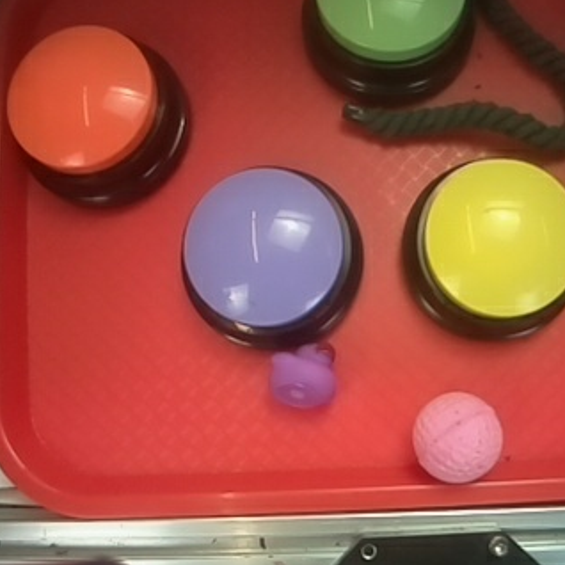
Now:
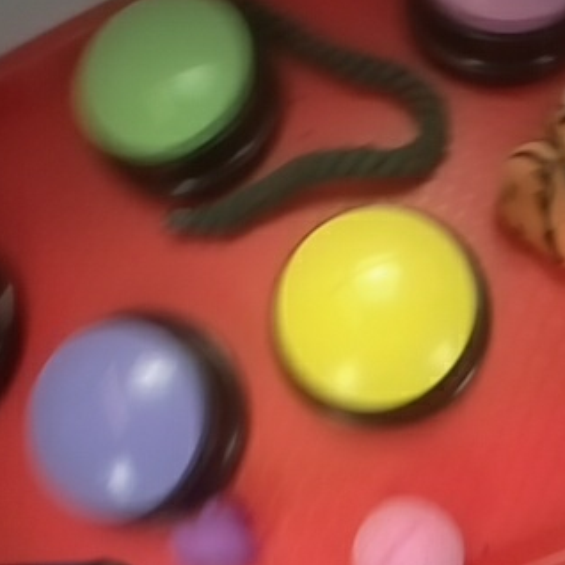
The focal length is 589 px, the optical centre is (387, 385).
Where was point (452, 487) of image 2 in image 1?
[498, 403]
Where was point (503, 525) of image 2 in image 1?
[527, 445]
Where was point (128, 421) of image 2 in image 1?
[275, 256]
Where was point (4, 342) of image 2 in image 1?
[164, 155]
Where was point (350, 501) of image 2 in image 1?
[416, 387]
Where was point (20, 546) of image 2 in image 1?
[117, 332]
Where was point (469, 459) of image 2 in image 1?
[519, 386]
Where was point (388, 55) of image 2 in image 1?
[563, 52]
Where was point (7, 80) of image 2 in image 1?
out of view
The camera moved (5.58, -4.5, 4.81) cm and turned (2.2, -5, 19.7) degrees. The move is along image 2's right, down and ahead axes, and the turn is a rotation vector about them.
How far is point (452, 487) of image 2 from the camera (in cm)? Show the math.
In image 1: (498, 403)
Lens distortion: small
Corrected for the turn = (498, 403) rotated by (-2.2, 5, -19.7) degrees = (555, 378)
Parallax in y = 378 - 487 = -109 px
Pixels from centre = 378 - 385 = -7 px
Depth = (focal length · move down - pixels from centre · move ahead) / parallax = (589 · (-4.5) - (-7) · 4.81) / (-109) = (-2650.5 - (-33.67)) / (-109) = -2616.83 / (-109) = 24.0 cm
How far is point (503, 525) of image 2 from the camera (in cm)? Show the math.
In image 1: (527, 445)
Lens distortion: small
Corrected for the turn = (527, 445) rotated by (-2.2, 5, -19.7) degrees = (599, 408)
Parallax in y = 408 - 525 = -117 px
Pixels from centre = 408 - 385 = 23 px
Depth = (focal length · move down - pixels from centre · move ahead) / parallax = (589 · (-4.5) - 23 · 4.81) / (-117) = (-2650.5 - 110.63) / (-117) = -2761.13 / (-117) = 23.6 cm
